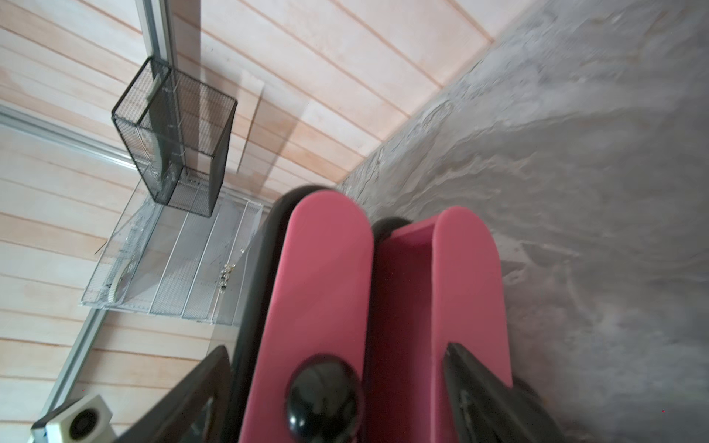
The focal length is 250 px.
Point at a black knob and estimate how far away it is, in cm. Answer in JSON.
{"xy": [324, 391], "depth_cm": 8.9}
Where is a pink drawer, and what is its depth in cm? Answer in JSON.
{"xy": [318, 288], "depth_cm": 12.0}
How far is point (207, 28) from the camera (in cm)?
38.1
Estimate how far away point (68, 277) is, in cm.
60.9
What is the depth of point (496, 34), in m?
0.310
